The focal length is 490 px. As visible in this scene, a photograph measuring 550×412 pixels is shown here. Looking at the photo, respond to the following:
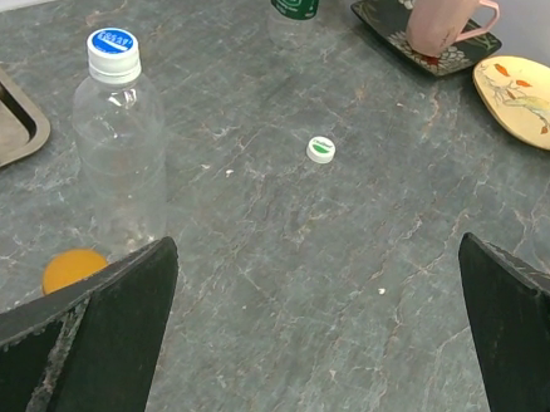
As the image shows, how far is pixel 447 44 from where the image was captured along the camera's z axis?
2.290 feet

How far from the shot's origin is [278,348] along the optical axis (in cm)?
43.3

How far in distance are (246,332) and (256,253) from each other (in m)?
0.080

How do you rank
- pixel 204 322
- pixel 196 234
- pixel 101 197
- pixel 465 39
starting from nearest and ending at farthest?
pixel 101 197 < pixel 204 322 < pixel 196 234 < pixel 465 39

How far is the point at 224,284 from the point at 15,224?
193mm

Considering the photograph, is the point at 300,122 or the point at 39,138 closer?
the point at 39,138

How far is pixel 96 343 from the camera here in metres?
0.101

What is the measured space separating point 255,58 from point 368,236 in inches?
11.67

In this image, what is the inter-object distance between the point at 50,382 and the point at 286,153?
49.2 centimetres

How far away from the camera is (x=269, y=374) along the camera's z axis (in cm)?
41.8

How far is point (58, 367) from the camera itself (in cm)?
8.8

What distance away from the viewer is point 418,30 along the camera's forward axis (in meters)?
0.691

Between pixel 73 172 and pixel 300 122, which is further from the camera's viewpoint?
pixel 300 122

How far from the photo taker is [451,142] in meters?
0.628

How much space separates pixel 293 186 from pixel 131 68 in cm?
25.8

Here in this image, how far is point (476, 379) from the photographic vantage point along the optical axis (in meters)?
0.442

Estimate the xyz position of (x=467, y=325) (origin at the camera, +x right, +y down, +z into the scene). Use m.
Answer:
(0.191, 0.119, 0.474)

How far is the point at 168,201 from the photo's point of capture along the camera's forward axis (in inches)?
19.81

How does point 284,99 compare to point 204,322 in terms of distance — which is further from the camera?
point 284,99

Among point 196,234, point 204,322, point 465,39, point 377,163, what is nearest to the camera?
point 204,322

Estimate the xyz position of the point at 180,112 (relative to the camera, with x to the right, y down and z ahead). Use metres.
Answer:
(-0.108, -0.108, 0.576)

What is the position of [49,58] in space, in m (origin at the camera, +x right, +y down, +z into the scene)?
(-0.261, -0.172, 0.591)

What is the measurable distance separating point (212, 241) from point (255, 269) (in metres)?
0.050
